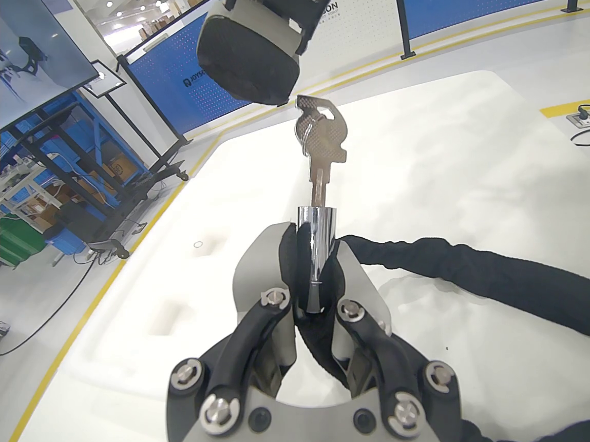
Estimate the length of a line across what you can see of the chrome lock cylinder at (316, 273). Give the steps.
Actual size ≈ 4.7 cm
Edges: (316, 206), (316, 312)
Size in pixels = 312 - 206 = 106 px
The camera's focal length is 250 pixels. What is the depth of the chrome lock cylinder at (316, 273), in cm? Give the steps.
Depth = focal length × actual size / size in pixels = 250 × 4.7 / 106 = 11.1 cm
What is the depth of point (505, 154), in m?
0.267
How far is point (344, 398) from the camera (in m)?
0.163
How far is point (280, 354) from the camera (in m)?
0.087
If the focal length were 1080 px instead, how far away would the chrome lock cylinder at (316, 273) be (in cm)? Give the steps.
Depth = focal length × actual size / size in pixels = 1080 × 4.7 / 106 = 47.9 cm
